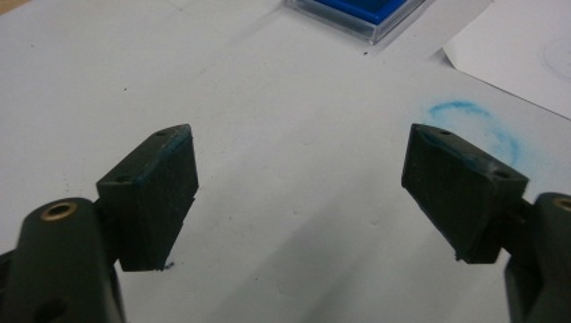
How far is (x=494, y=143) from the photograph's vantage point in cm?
14.8

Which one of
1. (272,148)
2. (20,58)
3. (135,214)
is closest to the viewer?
(135,214)

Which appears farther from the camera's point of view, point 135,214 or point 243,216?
point 243,216

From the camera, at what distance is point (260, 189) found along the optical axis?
0.150 meters

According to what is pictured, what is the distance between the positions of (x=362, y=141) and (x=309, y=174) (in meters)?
0.035

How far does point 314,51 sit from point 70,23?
8.90 inches

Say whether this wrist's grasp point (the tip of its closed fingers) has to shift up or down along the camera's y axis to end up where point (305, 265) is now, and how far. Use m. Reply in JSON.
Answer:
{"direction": "down", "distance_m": 0.050}

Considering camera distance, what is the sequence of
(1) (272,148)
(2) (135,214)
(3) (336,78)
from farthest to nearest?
(3) (336,78) → (1) (272,148) → (2) (135,214)

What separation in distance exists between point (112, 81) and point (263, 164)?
13.8 centimetres

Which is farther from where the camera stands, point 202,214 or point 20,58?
point 20,58

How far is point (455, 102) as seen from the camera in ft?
0.537

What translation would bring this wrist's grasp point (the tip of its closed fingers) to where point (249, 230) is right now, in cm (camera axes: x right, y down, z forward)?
(-2.2, 3.7, 3.1)

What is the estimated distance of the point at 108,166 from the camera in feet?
0.555

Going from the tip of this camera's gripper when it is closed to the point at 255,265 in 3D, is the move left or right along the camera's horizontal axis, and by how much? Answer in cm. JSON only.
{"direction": "left", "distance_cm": 1.8}

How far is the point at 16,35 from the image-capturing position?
0.259m

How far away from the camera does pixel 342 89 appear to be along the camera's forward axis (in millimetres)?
179

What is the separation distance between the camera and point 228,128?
0.174 m

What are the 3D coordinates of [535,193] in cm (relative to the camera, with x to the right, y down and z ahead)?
(11.4, 1.4, 13.2)

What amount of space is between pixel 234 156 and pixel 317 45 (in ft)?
0.336

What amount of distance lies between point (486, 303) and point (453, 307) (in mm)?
13

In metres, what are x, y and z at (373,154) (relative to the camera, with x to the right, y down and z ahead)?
(0.046, -0.004, 0.153)

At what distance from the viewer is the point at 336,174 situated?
0.149 metres

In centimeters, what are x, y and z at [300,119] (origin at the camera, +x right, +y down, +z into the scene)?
(0.9, -2.5, 17.1)

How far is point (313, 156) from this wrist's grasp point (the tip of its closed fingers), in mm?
50

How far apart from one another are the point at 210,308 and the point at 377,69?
163 mm

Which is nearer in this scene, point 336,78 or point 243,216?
point 243,216

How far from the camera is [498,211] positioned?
70 millimetres
